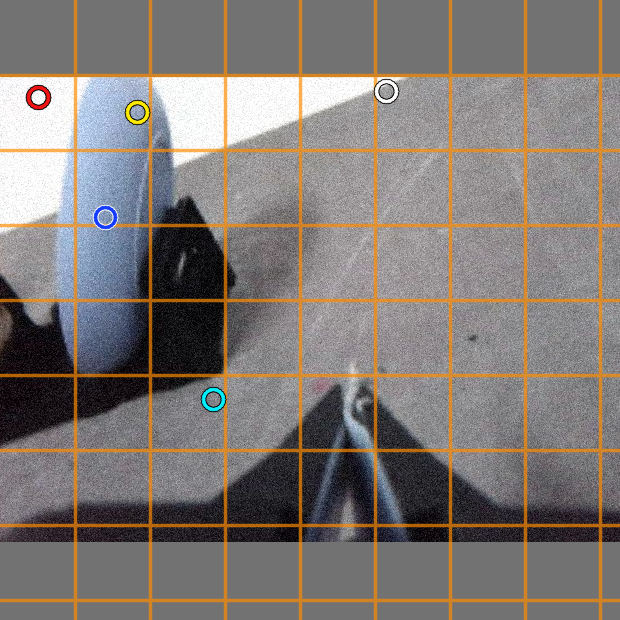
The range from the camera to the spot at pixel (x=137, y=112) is 31.4 cm.
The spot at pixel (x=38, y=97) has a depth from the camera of 72.6 cm.
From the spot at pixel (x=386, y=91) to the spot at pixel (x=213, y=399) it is 50.8 cm.
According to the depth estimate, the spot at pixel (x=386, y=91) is 69.8 cm from the camera.
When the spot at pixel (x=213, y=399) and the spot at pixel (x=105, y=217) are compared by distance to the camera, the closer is the spot at pixel (x=105, y=217).
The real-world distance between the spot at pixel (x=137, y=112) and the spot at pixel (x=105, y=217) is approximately 7.1 cm.
